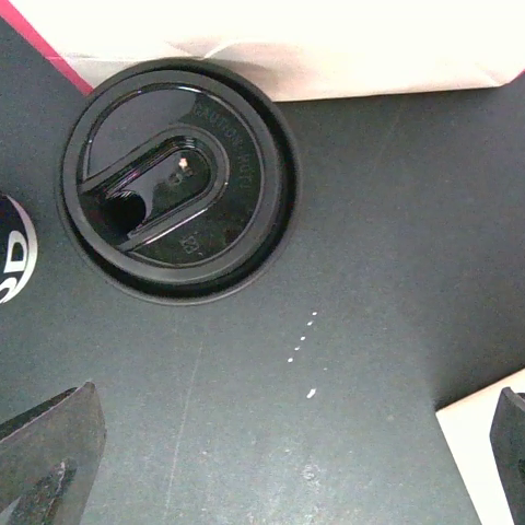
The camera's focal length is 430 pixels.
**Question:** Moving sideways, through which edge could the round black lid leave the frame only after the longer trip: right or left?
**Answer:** right

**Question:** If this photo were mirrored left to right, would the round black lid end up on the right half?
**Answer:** yes

